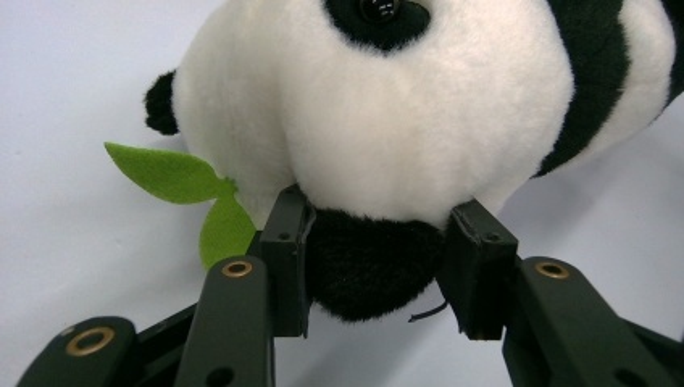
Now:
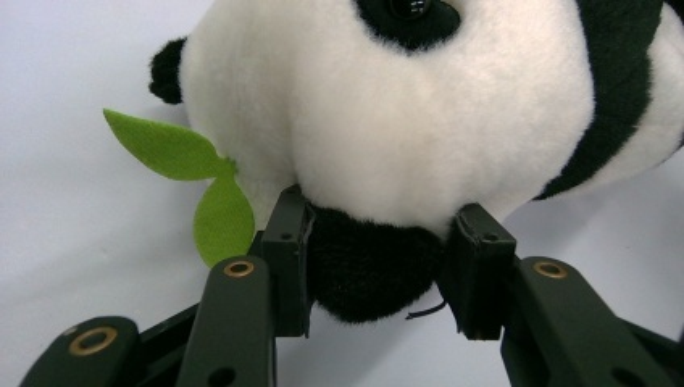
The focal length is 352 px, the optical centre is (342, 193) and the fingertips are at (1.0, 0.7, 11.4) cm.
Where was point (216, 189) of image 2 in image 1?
[219, 209]
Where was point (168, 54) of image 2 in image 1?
[160, 88]
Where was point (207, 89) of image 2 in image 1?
[200, 115]
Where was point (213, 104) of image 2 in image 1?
[208, 128]
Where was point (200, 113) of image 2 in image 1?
[197, 139]
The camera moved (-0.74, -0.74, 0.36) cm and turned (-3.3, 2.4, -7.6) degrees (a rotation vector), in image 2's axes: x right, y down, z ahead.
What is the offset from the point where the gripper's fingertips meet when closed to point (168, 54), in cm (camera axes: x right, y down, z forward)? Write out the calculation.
In image 1: (160, 88)
Lens distortion: small
With the camera's turn undone = (160, 88) rotated by (3.3, -2.4, 7.6) degrees = (154, 38)
Disparity in y = 38 - 54 = -16 px
Pixels from centre = 38 - 193 = -155 px
Depth = (focal length * move down - pixels from centre * move ahead) / disparity = (352 * (-0.74) - (-155) * 0.36) / (-16) = (-260.48 - (-55.8)) / (-16) = -204.68 / (-16) = 12.8 cm
Right of the camera = (x - centre x) * depth / focal length = (168 - 342) * 12.8 / 352 = -6.3 cm
Down from the camera = (y - centre y) * depth / focal length = (54 - 193) * 12.8 / 352 = -5.1 cm
From the fingertips = (right, down, depth) - fingertips = (-6.3, -5.1, 12.8) - (1.0, 0.7, 11.4) = (-7.3, -5.8, 1.4) cm
If I closed now, would that point be between the fingertips? no
